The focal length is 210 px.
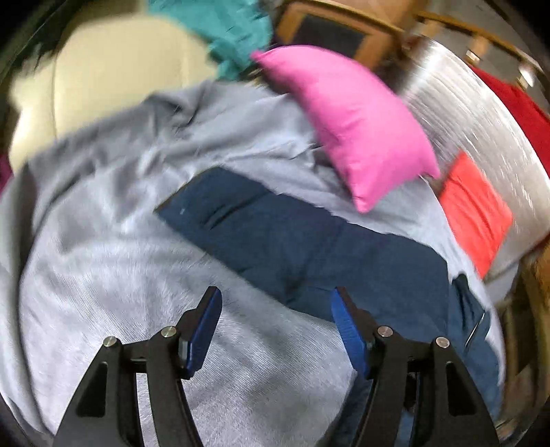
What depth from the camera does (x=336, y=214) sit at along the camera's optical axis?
0.290m

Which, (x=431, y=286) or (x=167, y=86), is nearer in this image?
(x=431, y=286)

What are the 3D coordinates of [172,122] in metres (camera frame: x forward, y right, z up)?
(0.262, -0.157, 0.174)

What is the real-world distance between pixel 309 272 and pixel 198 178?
158mm

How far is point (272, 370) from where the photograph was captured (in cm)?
14.3

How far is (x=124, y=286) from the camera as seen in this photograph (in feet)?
0.458

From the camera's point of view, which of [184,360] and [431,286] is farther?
[431,286]

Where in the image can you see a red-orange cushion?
[474, 209]

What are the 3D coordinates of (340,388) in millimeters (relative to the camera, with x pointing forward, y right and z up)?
(149, 60, -139)

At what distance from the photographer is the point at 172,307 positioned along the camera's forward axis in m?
0.147

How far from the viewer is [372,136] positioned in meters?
0.254

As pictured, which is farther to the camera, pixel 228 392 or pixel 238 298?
pixel 238 298

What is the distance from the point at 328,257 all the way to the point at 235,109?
285mm

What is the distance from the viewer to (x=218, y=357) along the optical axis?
0.137m

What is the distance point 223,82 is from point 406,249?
0.407 m

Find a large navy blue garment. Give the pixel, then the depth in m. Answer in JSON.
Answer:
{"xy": [309, 240], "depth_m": 0.197}

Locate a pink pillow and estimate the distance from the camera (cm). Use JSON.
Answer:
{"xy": [357, 124], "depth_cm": 25.7}

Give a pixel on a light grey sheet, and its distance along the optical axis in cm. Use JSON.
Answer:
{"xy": [102, 275], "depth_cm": 13.5}

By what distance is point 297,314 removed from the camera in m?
0.182

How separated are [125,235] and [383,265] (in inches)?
9.96

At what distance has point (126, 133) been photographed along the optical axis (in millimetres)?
217
